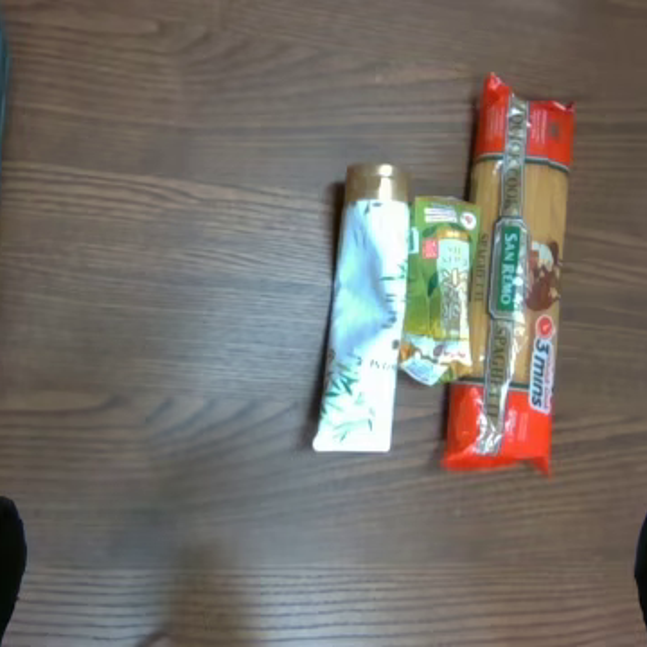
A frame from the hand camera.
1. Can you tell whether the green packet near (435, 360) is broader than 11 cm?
No.
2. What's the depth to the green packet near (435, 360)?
0.428 m.
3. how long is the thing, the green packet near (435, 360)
0.140 m.
